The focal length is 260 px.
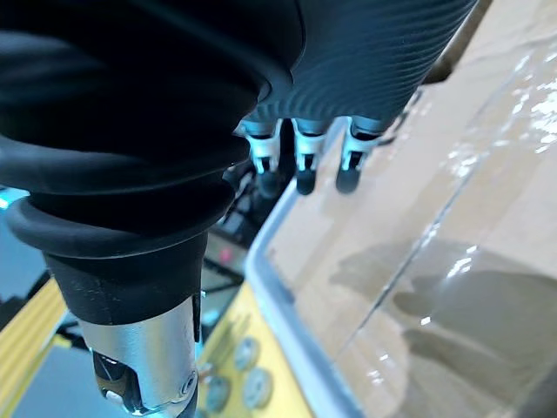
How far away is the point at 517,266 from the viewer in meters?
0.12

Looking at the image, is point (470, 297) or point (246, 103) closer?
point (246, 103)

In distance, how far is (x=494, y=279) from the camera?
124 millimetres

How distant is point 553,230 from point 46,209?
0.18 metres

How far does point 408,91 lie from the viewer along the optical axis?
80mm

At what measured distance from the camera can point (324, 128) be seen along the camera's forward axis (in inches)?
5.22

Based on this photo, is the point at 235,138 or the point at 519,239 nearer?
the point at 235,138

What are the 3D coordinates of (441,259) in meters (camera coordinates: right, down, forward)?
(0.097, 0.022, 0.150)

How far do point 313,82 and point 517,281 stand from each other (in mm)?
124

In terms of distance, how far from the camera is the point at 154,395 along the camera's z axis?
0.260 ft

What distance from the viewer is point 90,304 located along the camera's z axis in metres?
0.06

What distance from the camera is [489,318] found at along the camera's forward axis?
0.392 ft

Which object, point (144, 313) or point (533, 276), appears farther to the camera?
point (533, 276)

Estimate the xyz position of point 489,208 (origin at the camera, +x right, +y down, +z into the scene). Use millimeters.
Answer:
(114, -6, 137)

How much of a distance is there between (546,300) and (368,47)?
123 mm

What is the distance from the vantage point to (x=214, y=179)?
0.07 metres

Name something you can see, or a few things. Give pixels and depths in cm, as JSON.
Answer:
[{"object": "brown cardboard box", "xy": [488, 262], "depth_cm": 12.8}]

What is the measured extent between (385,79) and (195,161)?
60 mm
